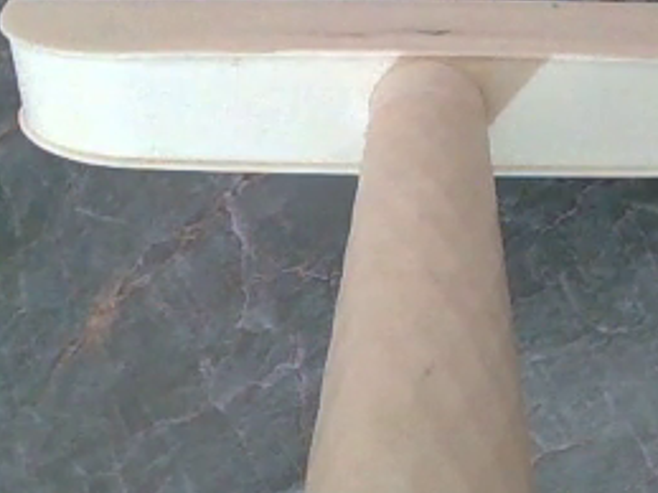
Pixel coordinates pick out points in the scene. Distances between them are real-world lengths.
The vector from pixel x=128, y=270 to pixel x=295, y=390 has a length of 8.3 cm.
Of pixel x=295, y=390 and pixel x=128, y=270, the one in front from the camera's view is pixel x=295, y=390.
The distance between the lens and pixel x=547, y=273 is 24.6 cm.
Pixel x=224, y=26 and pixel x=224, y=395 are 14.9 cm apart.
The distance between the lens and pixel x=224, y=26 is 17.4 cm.
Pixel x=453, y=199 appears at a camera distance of 12.7 cm.
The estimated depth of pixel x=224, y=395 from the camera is 29.8 cm.
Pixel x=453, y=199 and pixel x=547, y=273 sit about 12.6 cm from each other.
